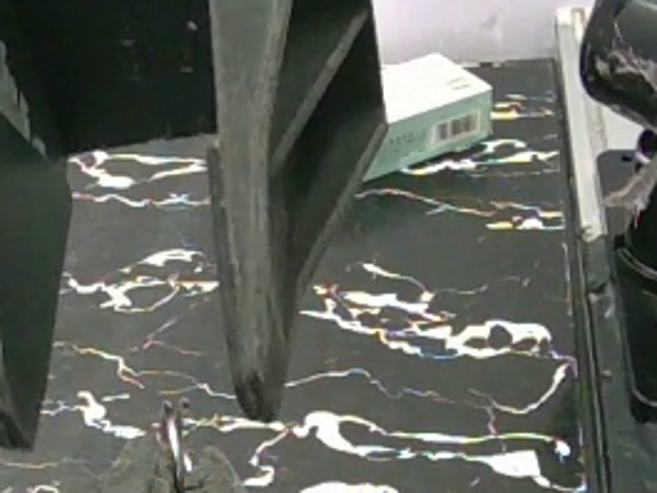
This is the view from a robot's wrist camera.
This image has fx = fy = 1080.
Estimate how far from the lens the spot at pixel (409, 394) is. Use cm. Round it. Around 45 cm
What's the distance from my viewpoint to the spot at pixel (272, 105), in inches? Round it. Around 6 in
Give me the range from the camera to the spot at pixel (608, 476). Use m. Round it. Around 0.41 m
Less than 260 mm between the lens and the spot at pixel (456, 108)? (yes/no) No
